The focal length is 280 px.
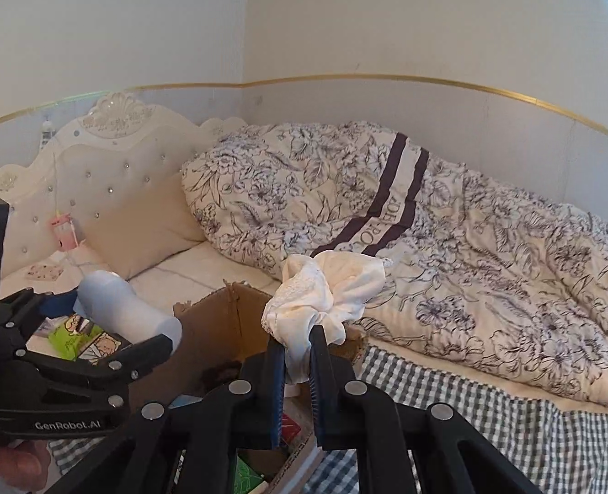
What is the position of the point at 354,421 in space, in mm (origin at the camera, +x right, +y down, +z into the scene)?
(14, 46, 64)

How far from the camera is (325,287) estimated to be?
0.452 feet

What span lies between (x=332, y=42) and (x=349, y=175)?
0.862 meters

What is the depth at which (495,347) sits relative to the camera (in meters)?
0.382

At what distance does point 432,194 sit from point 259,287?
0.569 metres

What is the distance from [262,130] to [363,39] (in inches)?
27.26

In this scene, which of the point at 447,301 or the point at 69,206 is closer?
the point at 447,301

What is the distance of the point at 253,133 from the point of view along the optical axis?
96.1cm

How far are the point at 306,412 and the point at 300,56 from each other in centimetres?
151.6

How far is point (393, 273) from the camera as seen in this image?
0.576 m

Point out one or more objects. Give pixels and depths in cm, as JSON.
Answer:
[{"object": "headboard", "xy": [114, 158], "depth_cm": 93.1}, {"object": "crumpled cream cloth", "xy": [328, 291], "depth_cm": 13.7}]

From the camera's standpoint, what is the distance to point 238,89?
1472 mm

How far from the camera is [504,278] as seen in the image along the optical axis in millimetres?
527

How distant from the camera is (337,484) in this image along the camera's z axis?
0.253 meters

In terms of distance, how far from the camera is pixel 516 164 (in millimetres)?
842

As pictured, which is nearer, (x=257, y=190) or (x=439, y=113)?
(x=257, y=190)

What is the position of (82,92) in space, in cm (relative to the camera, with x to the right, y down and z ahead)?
(-92.3, -67.4, 78.0)

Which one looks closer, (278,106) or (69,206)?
(69,206)
